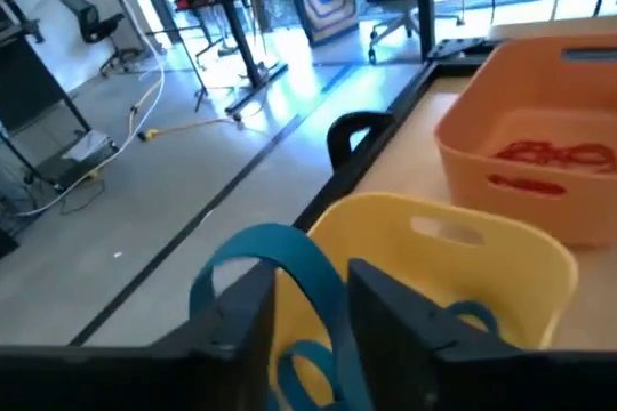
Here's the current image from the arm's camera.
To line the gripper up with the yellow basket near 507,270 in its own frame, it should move 5.0 inches right and 2.2 inches down.
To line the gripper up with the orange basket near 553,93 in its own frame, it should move 10.4 inches right and 1.6 inches up.
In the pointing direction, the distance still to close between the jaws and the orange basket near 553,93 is 11.5 inches.
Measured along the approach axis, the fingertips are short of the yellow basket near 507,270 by 3.9 inches.
